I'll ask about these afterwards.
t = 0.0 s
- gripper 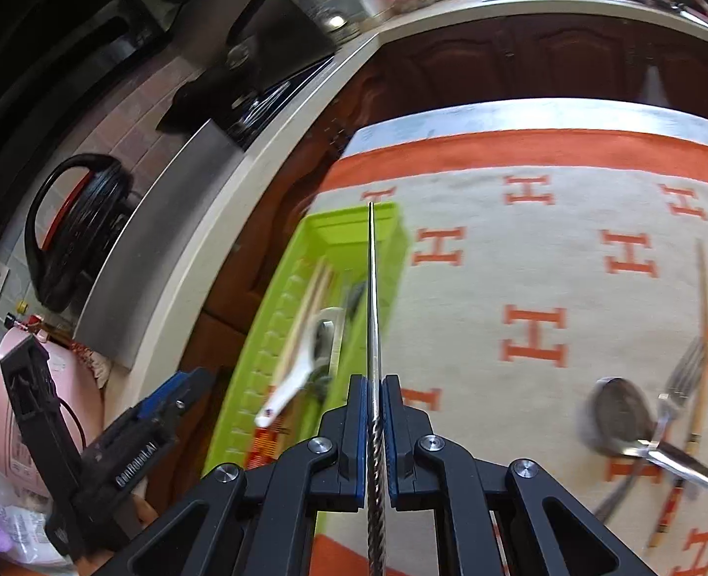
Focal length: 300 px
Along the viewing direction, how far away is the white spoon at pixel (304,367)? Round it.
25 centimetres.
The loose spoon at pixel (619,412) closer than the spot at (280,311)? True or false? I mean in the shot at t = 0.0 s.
True.
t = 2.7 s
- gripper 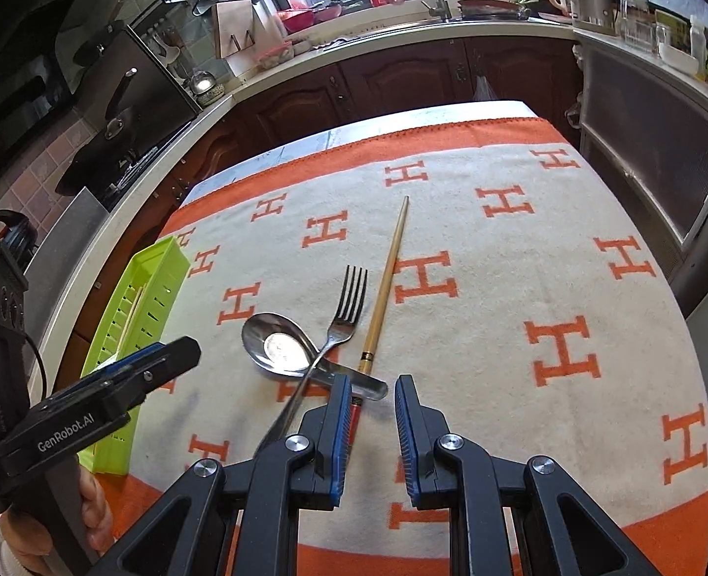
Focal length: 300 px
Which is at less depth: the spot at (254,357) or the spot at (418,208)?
The spot at (254,357).
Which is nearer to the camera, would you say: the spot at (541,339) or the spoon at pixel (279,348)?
The spot at (541,339).
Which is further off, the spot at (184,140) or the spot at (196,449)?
The spot at (184,140).
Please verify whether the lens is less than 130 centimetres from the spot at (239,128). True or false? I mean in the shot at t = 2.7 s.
True.
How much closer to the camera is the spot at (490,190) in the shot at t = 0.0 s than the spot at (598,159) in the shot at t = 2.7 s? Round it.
36 centimetres.
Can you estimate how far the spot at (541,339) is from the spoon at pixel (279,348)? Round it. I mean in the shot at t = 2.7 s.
18 centimetres.
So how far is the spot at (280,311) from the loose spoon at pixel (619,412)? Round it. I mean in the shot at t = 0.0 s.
30 centimetres.
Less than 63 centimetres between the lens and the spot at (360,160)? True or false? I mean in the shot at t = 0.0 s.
True.
